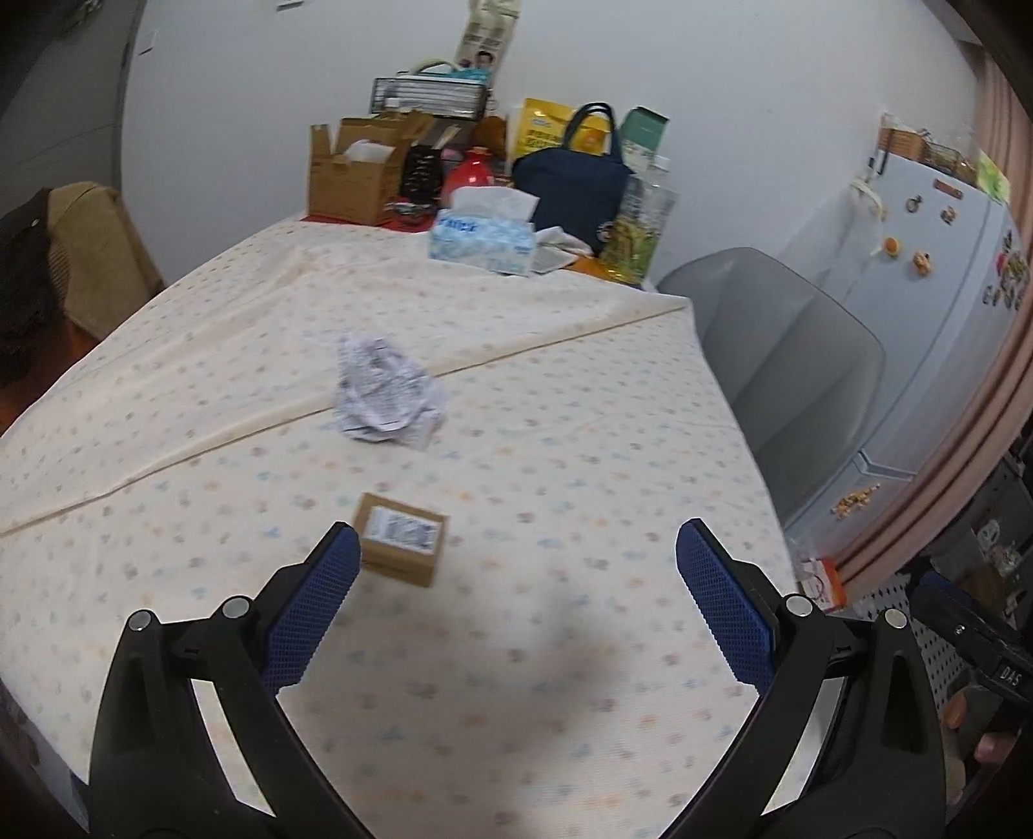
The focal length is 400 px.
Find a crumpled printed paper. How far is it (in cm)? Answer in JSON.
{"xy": [386, 395], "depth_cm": 22.8}
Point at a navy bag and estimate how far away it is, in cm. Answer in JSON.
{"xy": [573, 176], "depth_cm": 59.9}
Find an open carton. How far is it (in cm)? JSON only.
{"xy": [357, 170], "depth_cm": 50.8}
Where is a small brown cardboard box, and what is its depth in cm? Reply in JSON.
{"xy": [402, 537], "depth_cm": 17.5}
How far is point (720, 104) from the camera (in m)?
0.696
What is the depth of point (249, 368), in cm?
26.2
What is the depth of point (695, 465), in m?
0.314
